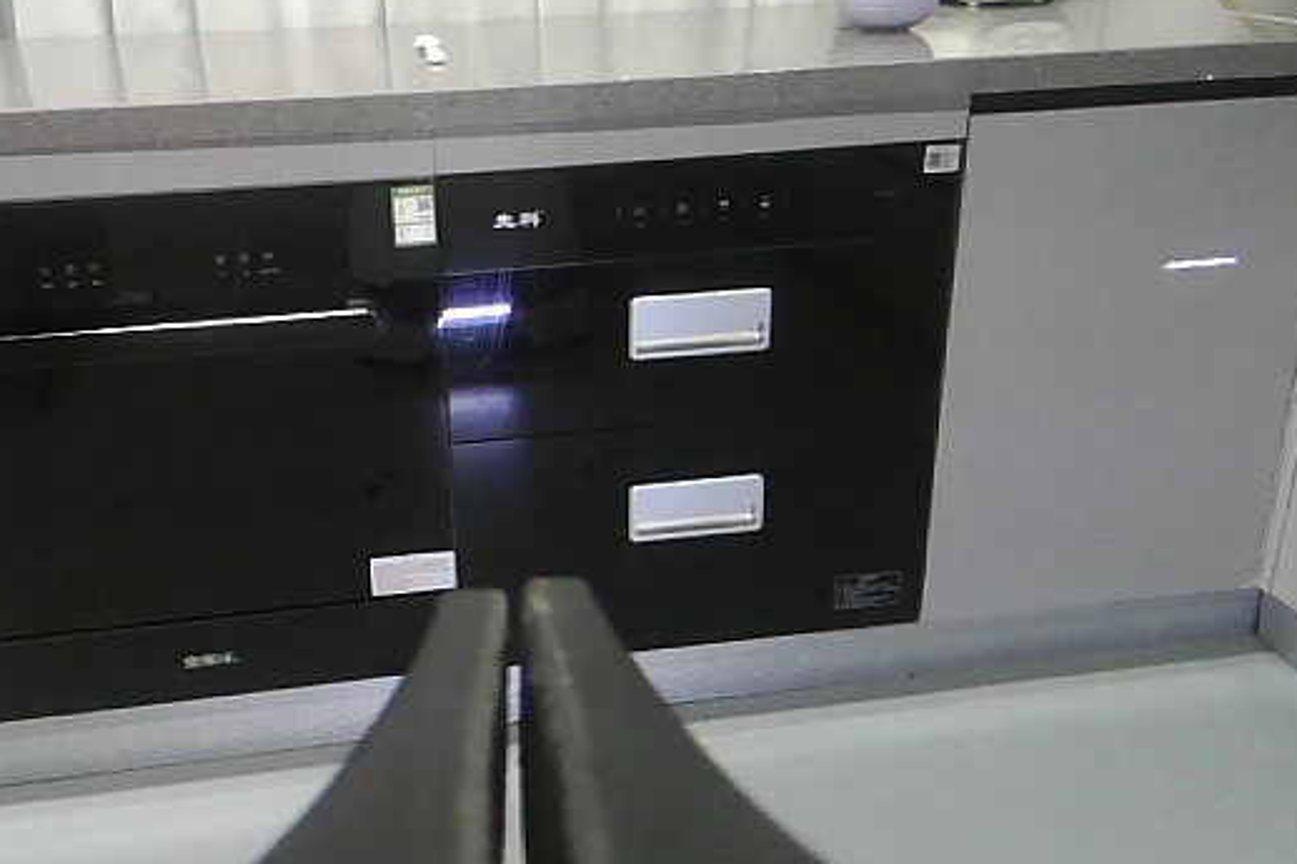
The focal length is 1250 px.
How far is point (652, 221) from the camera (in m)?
1.342
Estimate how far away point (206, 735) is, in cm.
152.0
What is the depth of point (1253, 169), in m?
1.440
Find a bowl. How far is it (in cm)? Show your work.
Pixel: (897, 1)
Edges: (840, 2), (937, 2)
Size in the image = 937 − 840 = 97 px
Actual size ≈ 11.8 cm
Distance = focal length × actual size / size in the image = 1250 × 11.8 / 97 = 152.1 cm
